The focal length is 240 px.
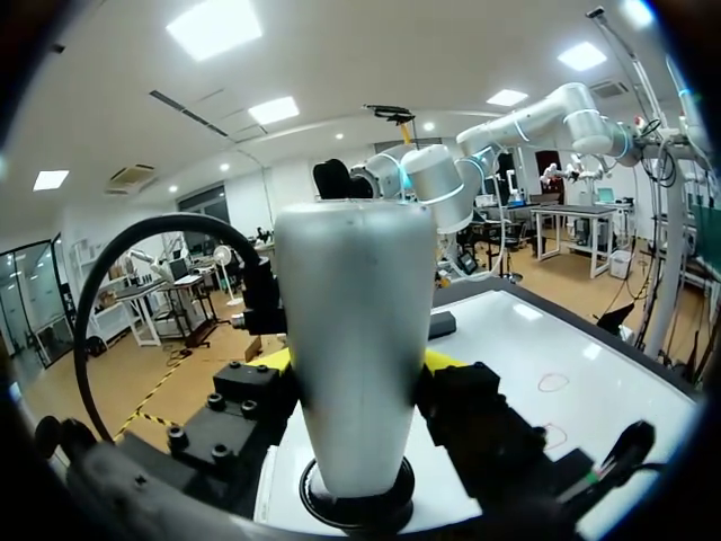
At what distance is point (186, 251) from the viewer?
2764 millimetres

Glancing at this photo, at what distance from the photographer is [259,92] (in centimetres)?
201.1

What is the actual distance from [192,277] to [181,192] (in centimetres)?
383.3

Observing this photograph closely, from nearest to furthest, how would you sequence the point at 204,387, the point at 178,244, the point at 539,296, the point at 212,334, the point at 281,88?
the point at 539,296, the point at 204,387, the point at 281,88, the point at 212,334, the point at 178,244

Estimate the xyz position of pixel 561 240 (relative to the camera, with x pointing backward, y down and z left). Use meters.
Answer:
(-3.193, -0.421, -3.701)

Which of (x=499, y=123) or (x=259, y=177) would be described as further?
(x=259, y=177)

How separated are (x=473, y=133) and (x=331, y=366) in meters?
0.796

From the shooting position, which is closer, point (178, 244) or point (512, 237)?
point (512, 237)

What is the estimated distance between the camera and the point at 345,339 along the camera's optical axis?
0.070 metres

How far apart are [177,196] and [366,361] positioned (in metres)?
6.654

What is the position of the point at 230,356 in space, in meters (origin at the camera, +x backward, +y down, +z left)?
(-1.912, 0.892, 1.239)

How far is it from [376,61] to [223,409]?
2.880 metres

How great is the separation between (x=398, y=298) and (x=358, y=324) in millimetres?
14

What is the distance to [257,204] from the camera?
16.225 feet

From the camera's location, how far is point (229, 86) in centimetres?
165.6

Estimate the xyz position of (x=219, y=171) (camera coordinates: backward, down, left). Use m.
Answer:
(-4.144, -1.944, 2.985)

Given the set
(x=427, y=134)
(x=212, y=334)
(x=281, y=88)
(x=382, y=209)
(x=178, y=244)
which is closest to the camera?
(x=382, y=209)

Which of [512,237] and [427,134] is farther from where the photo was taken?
[427,134]

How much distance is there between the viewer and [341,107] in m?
2.976

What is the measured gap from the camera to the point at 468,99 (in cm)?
294.6

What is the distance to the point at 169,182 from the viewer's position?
136.69 inches

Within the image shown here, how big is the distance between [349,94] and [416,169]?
3.034 meters

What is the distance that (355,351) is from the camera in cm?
7.1
